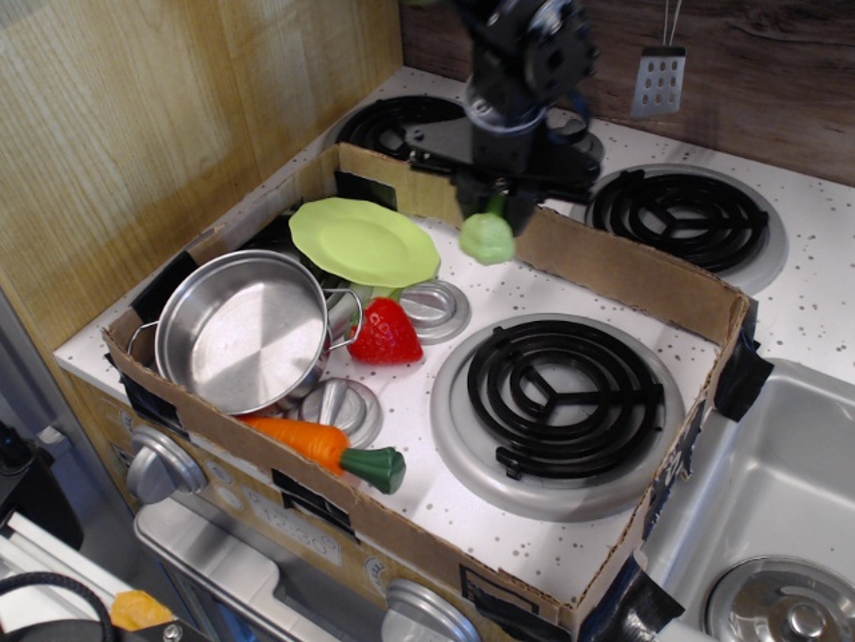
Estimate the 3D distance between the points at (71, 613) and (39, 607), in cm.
1.1
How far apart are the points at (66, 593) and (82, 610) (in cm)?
0.9
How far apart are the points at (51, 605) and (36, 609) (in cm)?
0.5
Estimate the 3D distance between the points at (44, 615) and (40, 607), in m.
0.003
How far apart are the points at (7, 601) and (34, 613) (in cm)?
1.1
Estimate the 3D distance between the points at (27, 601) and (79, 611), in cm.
1.9
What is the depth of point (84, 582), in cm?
26.8
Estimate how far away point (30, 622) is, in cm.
26.0
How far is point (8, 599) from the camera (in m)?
0.266
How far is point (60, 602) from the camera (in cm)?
26.4
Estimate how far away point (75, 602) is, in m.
0.263
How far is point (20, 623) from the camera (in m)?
0.260
